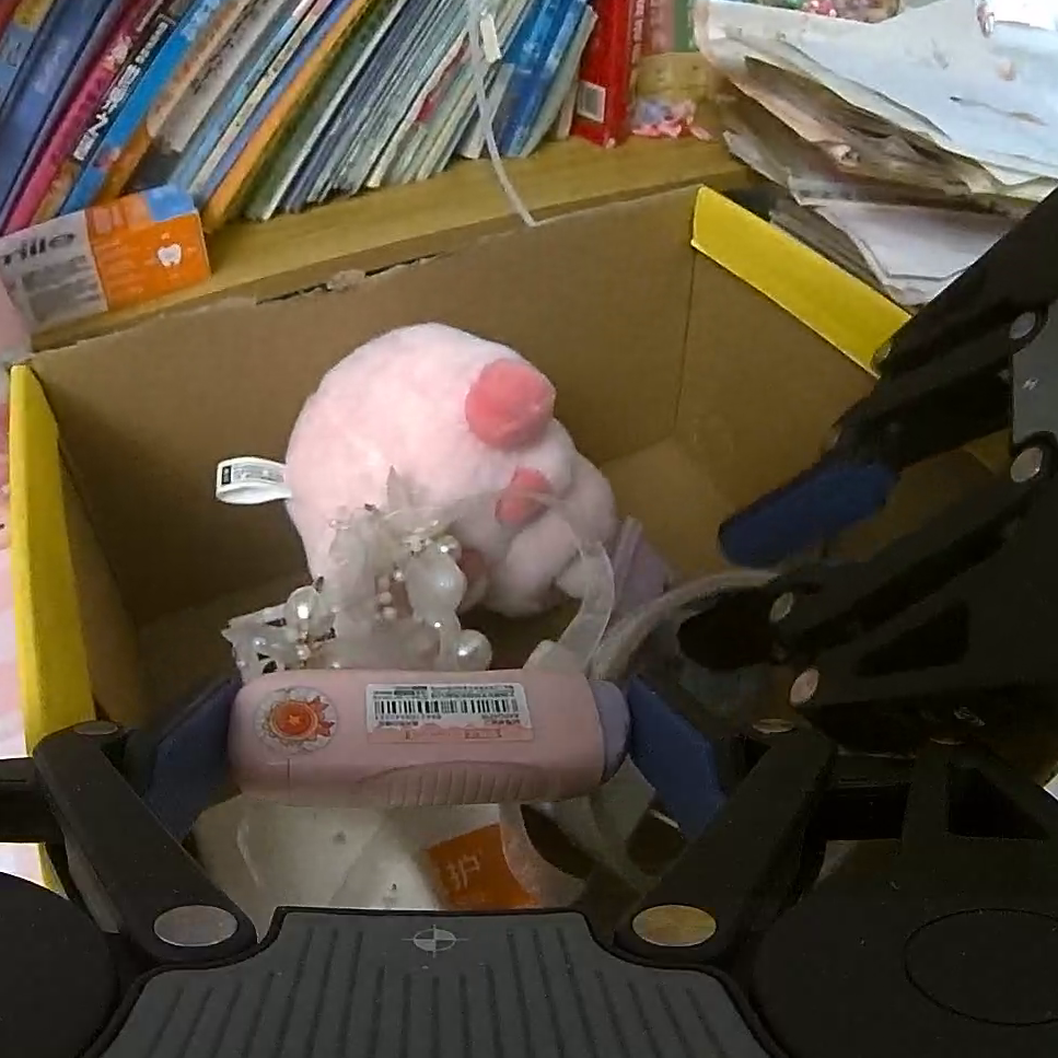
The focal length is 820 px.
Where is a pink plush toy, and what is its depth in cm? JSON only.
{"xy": [436, 446], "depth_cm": 21.1}
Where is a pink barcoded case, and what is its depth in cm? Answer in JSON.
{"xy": [423, 724], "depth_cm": 13.5}
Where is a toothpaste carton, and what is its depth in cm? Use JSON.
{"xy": [95, 260], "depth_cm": 36.8}
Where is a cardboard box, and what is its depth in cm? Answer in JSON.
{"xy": [31, 556], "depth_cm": 15.4}
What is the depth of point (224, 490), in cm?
23.2
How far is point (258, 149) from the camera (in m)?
0.408
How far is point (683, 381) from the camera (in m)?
0.320
